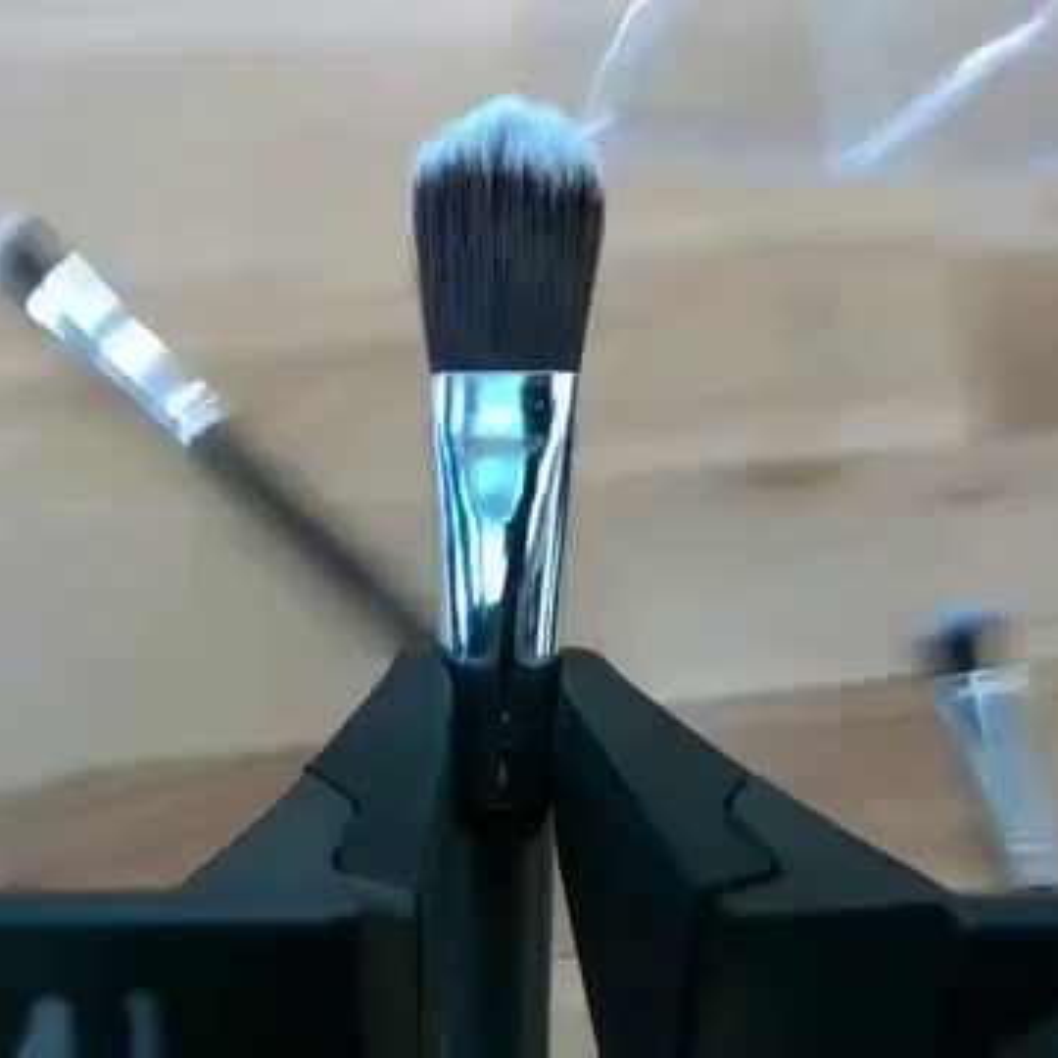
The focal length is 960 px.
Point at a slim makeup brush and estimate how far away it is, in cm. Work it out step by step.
Position in the image: (506, 186)
Edge pixels: (508, 98), (508, 809)
Span in pixels = 809 − 98 = 711 px
True span ≈ 6.7 cm
Depth = focal length × true span ÷ span in pixels = 960 × 6.7 ÷ 711 = 9.0 cm
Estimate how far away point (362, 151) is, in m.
0.183
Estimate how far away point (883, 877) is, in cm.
6.1
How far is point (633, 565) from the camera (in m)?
0.181
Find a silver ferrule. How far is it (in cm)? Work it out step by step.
Position in the image: (74, 307)
Edge pixels: (46, 276), (202, 432)
Span in pixels = √((202 − 46)² + (432 − 276)²) = 221 px
True span ≈ 4.2 cm
Depth = focal length × true span ÷ span in pixels = 960 × 4.2 ÷ 221 = 18.2 cm
